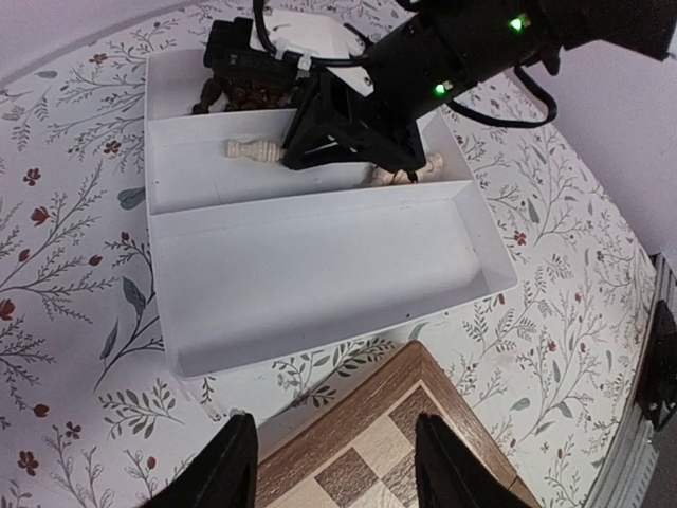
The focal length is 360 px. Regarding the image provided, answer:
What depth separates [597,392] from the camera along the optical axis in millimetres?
302

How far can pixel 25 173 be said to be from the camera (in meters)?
0.214

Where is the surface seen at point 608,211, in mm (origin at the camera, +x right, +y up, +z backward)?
(415, 58, -439)

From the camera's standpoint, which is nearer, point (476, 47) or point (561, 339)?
point (476, 47)

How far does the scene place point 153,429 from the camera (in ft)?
0.609

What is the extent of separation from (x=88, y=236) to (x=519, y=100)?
0.560 meters

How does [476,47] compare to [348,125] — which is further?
[348,125]

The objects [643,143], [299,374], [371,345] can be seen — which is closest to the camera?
[299,374]

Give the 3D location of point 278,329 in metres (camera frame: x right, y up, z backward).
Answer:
(-0.038, -0.054, -0.235)

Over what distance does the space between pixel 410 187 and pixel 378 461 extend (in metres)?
0.202

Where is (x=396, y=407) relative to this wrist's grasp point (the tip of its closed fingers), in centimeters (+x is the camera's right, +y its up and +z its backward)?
(3.8, -5.0, -12.0)

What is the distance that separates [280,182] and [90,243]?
0.501ft

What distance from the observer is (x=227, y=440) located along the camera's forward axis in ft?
0.249

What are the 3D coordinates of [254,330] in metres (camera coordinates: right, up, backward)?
(-0.053, -0.054, -0.229)

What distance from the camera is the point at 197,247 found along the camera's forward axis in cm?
23.8

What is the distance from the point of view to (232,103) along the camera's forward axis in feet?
0.926

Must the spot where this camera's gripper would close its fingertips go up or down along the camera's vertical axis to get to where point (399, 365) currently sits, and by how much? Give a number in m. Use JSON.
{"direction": "down", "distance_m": 0.024}

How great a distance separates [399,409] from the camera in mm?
214

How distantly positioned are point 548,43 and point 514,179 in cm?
25.3

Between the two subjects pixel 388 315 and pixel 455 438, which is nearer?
pixel 455 438

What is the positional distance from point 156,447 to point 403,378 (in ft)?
0.542

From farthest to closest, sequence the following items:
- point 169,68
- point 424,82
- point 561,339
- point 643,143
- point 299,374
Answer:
point 643,143 → point 561,339 → point 169,68 → point 299,374 → point 424,82

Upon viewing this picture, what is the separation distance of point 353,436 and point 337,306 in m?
0.092

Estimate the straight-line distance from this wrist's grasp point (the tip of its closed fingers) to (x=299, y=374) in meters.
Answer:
0.140

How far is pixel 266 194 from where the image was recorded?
0.888 ft

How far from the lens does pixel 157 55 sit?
9.98 inches

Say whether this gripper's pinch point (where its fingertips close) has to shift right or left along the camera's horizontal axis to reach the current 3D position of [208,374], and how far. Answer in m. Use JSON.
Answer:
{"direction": "left", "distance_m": 0.076}
